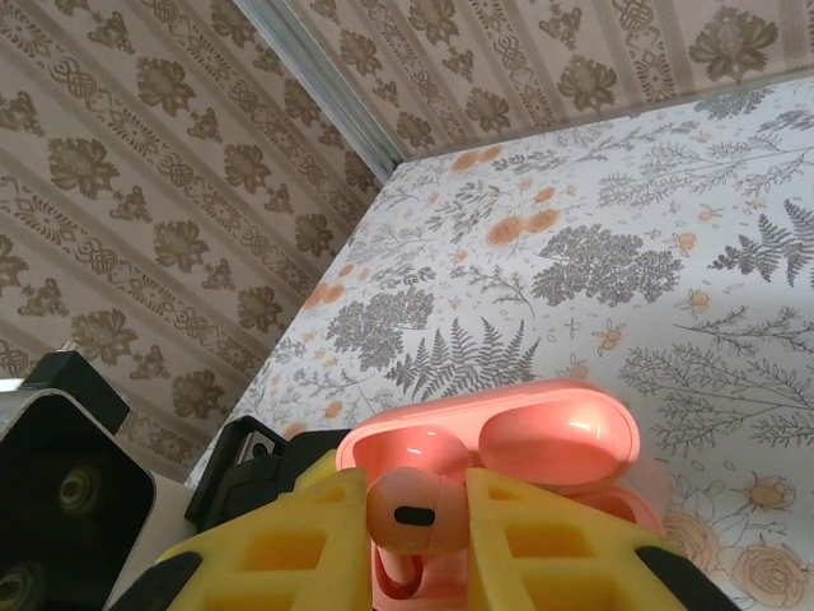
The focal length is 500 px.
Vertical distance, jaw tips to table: 230 mm
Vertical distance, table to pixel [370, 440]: 233 mm
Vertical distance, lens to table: 305 mm
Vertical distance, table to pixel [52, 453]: 274 mm
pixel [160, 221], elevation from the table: 190 mm
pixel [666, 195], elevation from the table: 0 mm
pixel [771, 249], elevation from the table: 0 mm
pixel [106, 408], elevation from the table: 264 mm
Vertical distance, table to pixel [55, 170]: 303 mm
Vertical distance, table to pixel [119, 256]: 199 mm
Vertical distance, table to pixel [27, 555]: 268 mm
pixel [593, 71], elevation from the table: 34 mm
